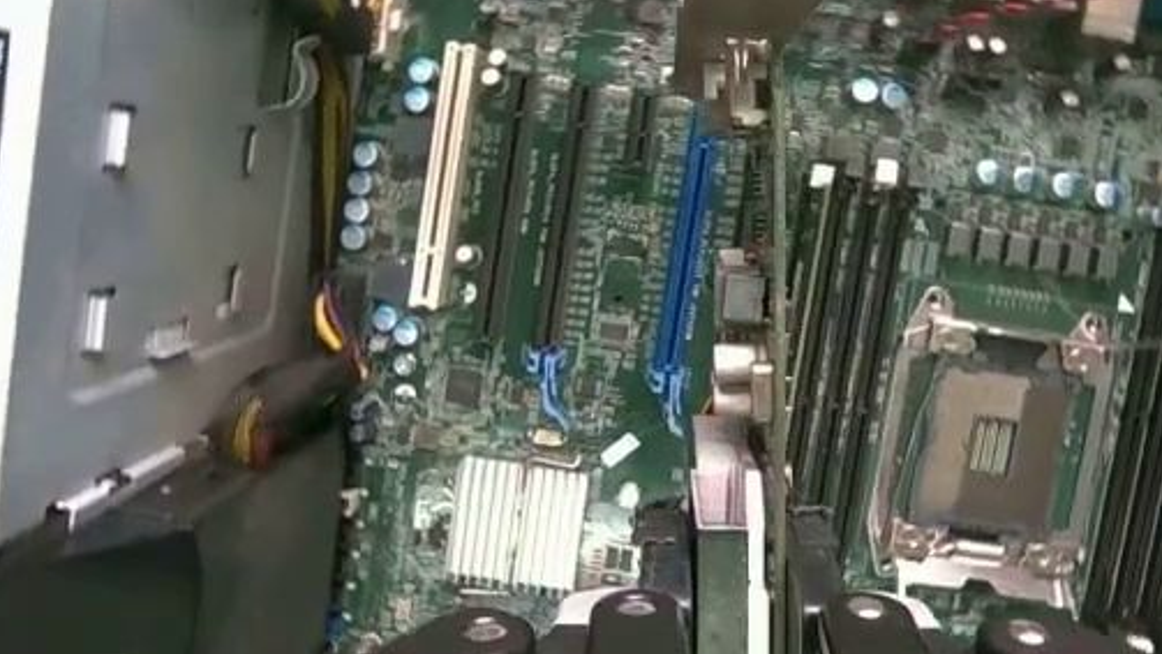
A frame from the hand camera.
If the image were mistakenly rotated a full 360 degrees, which side of centre would the CPU socket land on, right or left?
=> Right.
Which way does the CPU socket slide in the picture if it's pulled away from the gpu, left or right?
=> Right.
